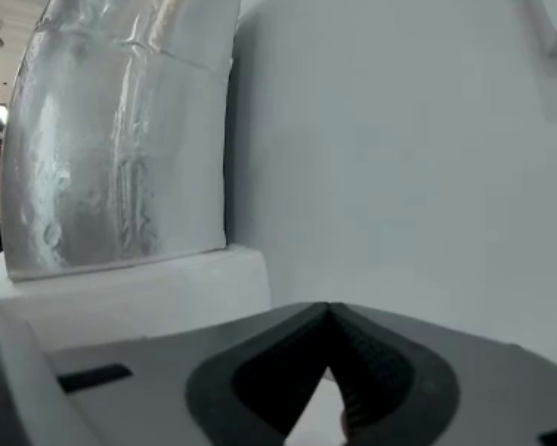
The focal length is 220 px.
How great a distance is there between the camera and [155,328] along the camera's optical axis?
297 millimetres

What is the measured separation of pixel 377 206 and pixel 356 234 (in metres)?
0.057

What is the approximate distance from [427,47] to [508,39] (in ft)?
0.415

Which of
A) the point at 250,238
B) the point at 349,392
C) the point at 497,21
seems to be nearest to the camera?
the point at 349,392

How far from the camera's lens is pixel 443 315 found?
25.7cm

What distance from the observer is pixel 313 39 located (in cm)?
35.9

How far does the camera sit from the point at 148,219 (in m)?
0.340

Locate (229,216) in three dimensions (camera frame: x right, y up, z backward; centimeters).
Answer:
(-12.1, 1.5, -55.8)

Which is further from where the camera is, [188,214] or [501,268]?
[188,214]

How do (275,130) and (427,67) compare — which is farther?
(275,130)

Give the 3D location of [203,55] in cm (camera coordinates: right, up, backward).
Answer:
(-15.6, 30.8, -35.4)

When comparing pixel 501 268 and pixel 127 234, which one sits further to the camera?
pixel 127 234

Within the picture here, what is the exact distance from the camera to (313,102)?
0.372 metres

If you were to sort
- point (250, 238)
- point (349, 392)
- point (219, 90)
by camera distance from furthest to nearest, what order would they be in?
point (250, 238) → point (219, 90) → point (349, 392)

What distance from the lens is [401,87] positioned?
0.265 m

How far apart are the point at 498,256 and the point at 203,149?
0.491 m

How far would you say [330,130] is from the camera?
1.165 feet

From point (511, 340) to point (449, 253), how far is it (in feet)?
0.529

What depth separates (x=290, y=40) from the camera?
39.8 cm

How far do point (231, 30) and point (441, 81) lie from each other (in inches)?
16.93

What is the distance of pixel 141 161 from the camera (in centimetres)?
32.1

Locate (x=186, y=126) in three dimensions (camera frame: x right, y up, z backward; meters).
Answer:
(-0.164, 0.162, -0.363)

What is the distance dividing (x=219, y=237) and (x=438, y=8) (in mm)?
560
